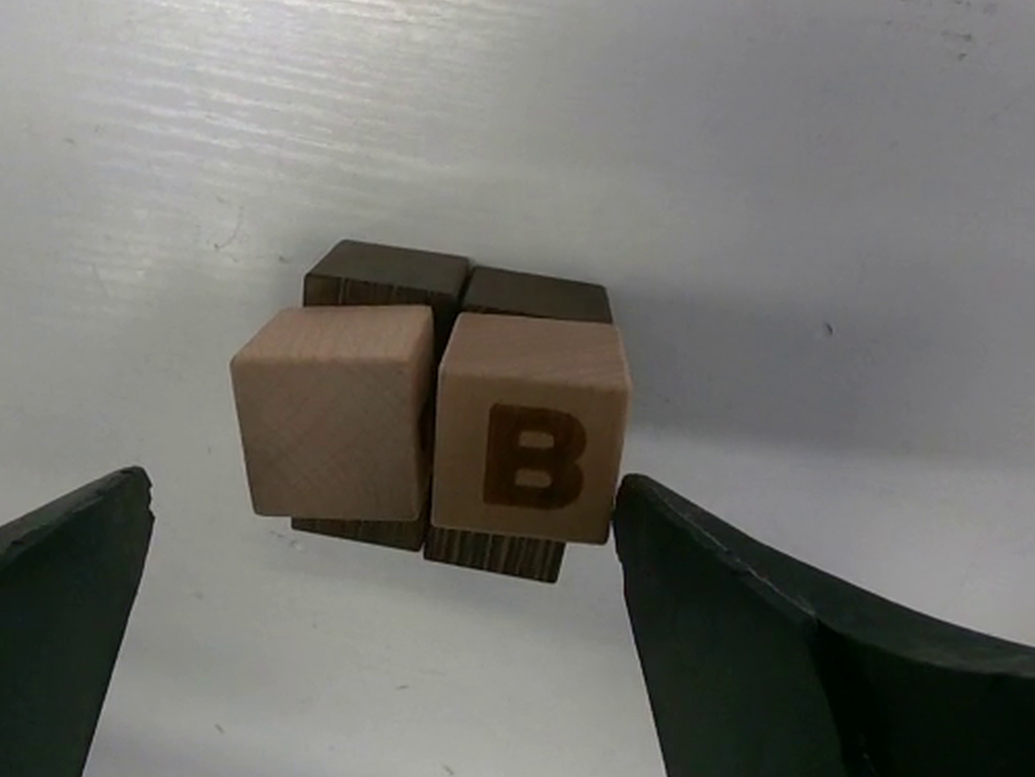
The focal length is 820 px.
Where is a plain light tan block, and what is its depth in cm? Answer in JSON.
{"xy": [331, 385], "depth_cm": 13.2}
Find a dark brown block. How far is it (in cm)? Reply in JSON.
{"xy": [362, 273], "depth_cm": 15.9}
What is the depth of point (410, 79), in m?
0.17
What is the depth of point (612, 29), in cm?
15.6
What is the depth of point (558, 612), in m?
0.21
